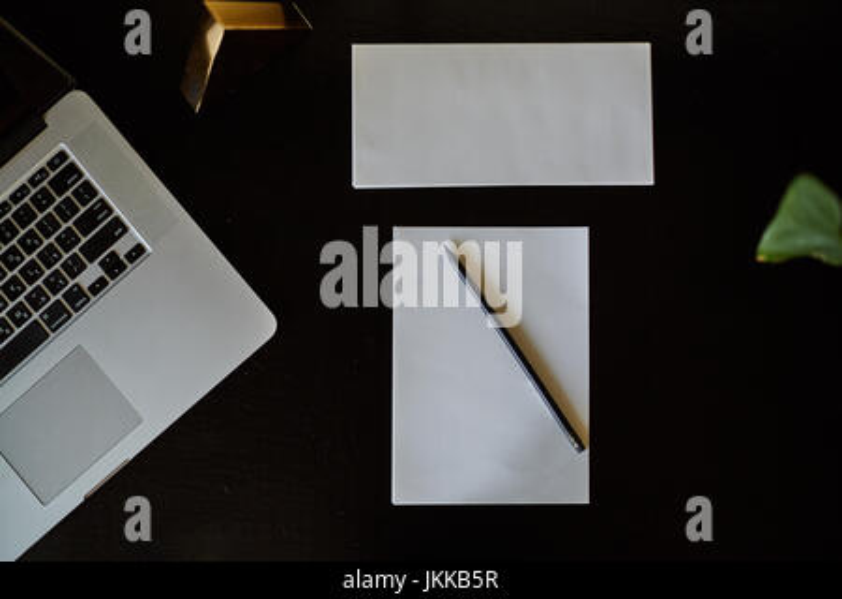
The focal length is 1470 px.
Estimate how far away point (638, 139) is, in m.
1.083
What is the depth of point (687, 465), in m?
1.083
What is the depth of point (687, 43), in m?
1.087
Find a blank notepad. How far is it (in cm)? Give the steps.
Position in the image: (502, 115)
Edge pixels: (352, 118), (648, 111)
Size in pixels = √((648 − 352)² + (118 − 111)²) = 296 px
Actual size ≈ 21.8 cm
Distance from the camera = focal length × actual size ÷ size in pixels = 1470 × 21.8 ÷ 296 = 108.3 cm
